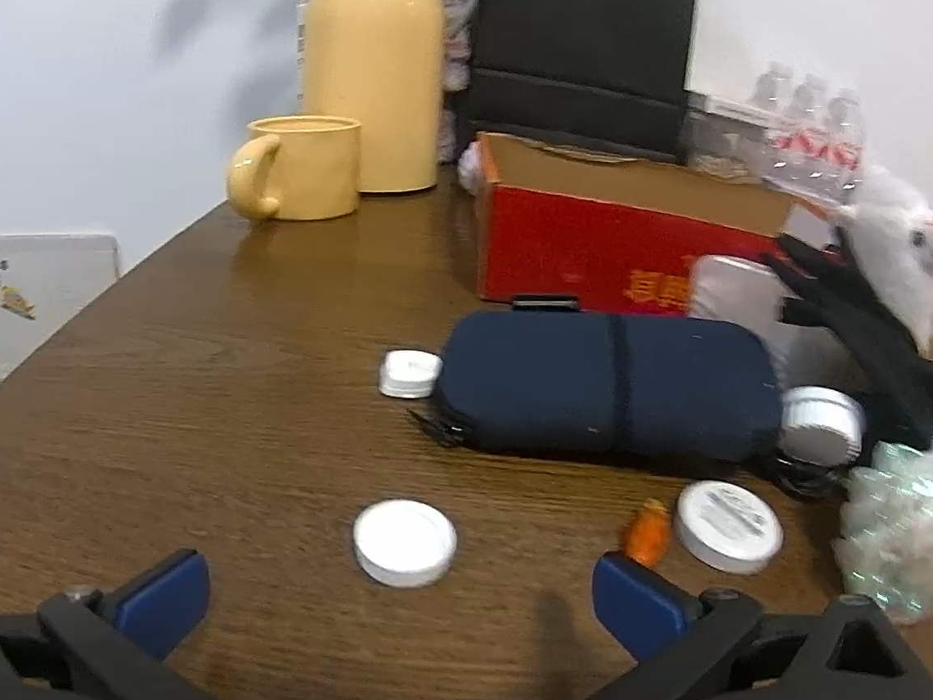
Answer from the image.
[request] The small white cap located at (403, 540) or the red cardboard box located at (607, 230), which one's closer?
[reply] the small white cap
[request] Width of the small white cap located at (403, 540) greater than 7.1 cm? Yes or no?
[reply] no
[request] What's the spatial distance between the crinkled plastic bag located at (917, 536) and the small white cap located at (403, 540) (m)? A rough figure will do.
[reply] ~0.17 m
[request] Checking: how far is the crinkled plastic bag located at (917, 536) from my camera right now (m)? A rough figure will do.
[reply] ~0.14 m
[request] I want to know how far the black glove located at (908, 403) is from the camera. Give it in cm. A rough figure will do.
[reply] ~18 cm
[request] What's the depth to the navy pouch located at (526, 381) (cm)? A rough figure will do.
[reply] ~22 cm
